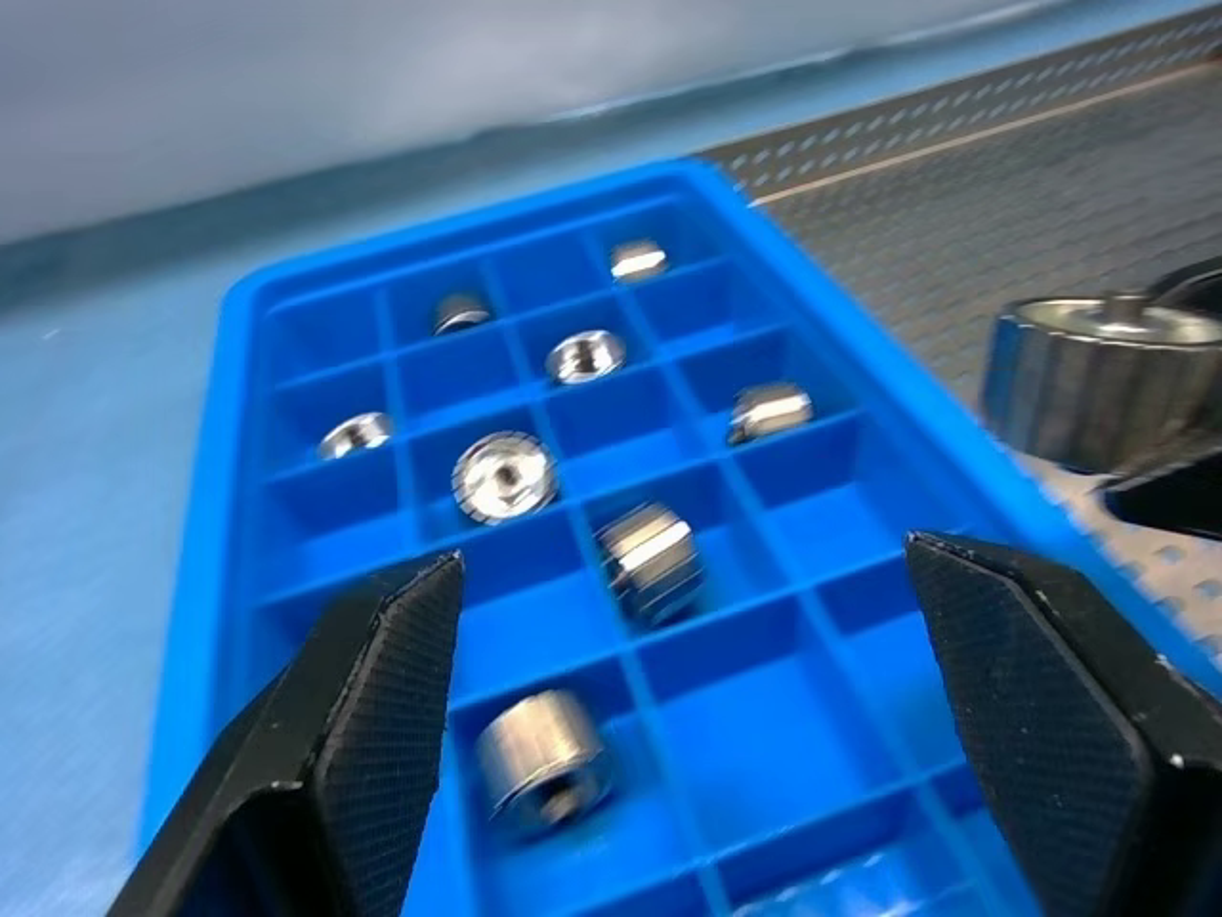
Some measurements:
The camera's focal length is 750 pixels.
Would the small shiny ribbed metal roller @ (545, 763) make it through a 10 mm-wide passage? No.
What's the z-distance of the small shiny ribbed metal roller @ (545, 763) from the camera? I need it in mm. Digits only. 188
